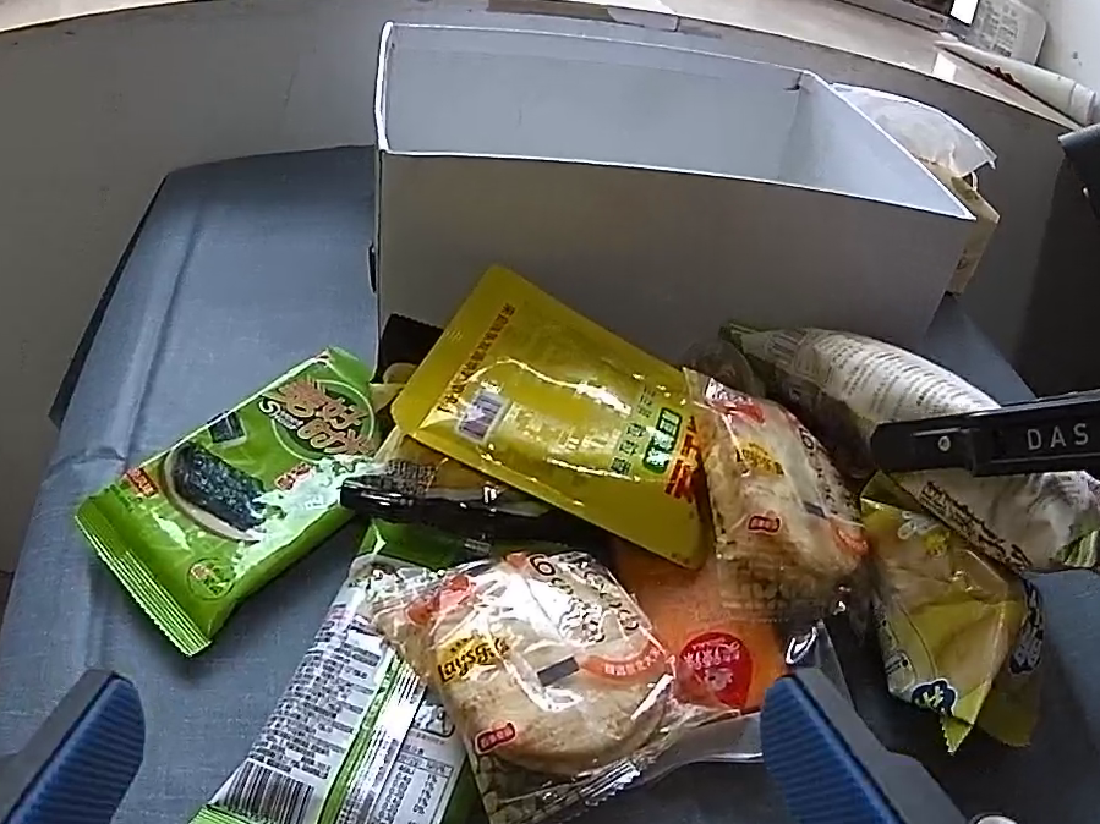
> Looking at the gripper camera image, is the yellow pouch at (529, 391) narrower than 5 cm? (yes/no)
No.
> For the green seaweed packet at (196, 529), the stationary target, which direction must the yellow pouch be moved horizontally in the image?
Left.
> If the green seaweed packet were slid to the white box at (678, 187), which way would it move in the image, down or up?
Up.
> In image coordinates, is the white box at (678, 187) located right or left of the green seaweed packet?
Right.
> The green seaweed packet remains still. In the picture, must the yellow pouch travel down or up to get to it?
Down.
